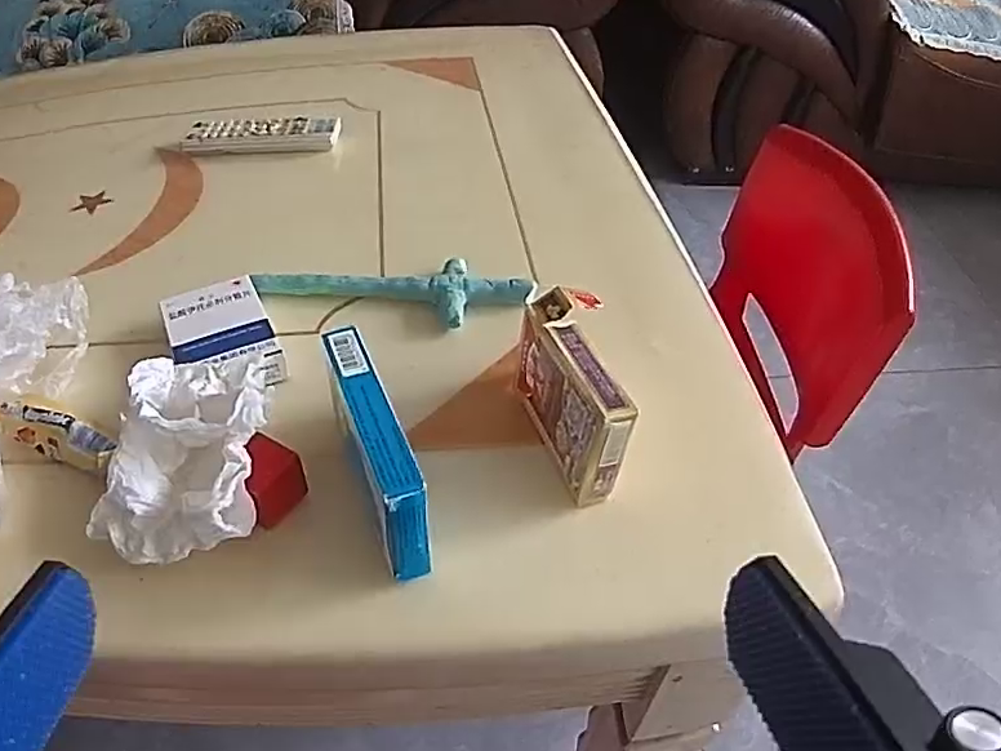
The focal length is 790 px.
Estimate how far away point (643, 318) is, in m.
0.488
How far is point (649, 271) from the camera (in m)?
0.525
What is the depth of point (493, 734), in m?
0.731
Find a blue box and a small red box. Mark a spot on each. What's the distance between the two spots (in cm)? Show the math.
Blue box: pixel (385, 454), depth ≈ 32.7 cm
Small red box: pixel (276, 484), depth ≈ 36.8 cm
Gap across the image ≈ 5.6 cm
Depth gap = 36.8 − 32.7 = 4.1 cm
Distance = √(gap across the image² + depth gap²) = √(5.6² + 4.1²) = 6.9 cm
